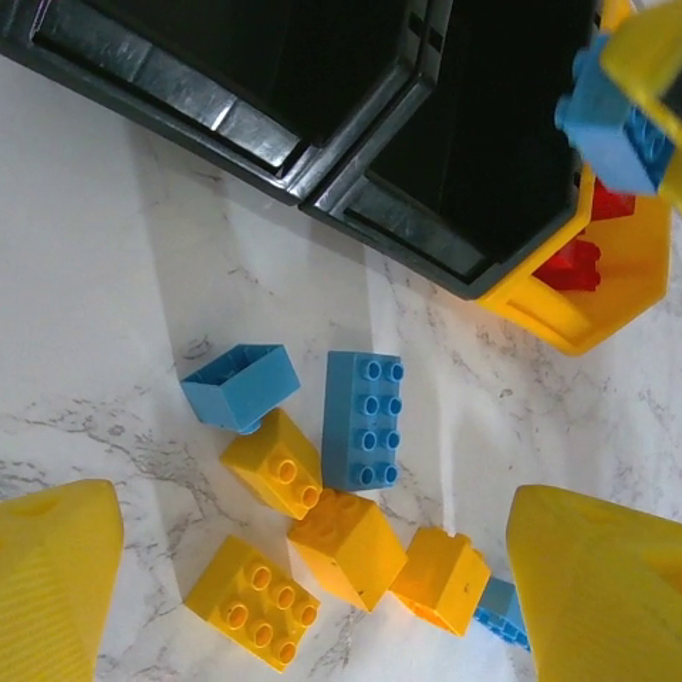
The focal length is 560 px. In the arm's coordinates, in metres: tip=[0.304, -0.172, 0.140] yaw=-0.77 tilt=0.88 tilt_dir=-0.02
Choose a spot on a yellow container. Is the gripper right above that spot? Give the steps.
Yellow container: pixel (610, 306)
Spot straight below the gripper: (72, 430)
Error right in the picture ~ 0.309 m
Error up in the picture ~ 0.062 m
Picture right, in the arm's axes = (cos(yaw), sin(yaw)) = (cos(-0.77), sin(-0.77)) = (0.718, -0.696)
Picture up, in the arm's axes = (-sin(yaw), cos(yaw)) = (0.696, 0.718)
Move = error right * picture right + error up * picture up = 0.309 * (0.718, -0.696) + 0.062 * (0.696, 0.718) = (0.265, -0.171) m
Goal = tip + move = (0.304, -0.172) + (0.265, -0.171) = (0.569, -0.343) m
Length of the move = sqrt(0.265**2 + (-0.171)**2) = 0.315 m
Lined up (within 0.02 m)? 0.315 >= 0.02, so no
